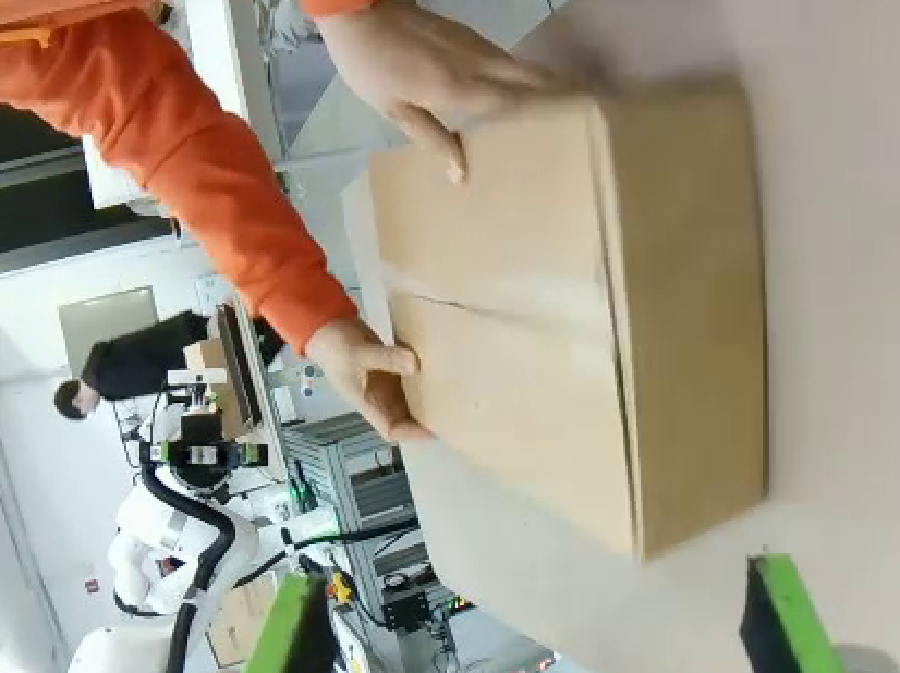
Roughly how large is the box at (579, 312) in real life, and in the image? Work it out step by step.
Physical span ~ 25.5 cm
Edges: (537, 107), (628, 551)
Apparent span = sqrt((628 - 537)**2 + (551 - 107)**2) = 453 px
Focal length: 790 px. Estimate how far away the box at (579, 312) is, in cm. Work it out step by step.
Depth = focal length * physical span / apparent span = 790 * 25.5 / 453 = 44.5 cm
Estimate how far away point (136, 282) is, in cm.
506.5
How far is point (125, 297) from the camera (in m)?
5.029
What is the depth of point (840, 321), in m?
0.392
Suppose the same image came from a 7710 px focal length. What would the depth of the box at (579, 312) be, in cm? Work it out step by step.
Depth = focal length * physical span / apparent span = 7710 * 25.5 / 453 = 434.0 cm
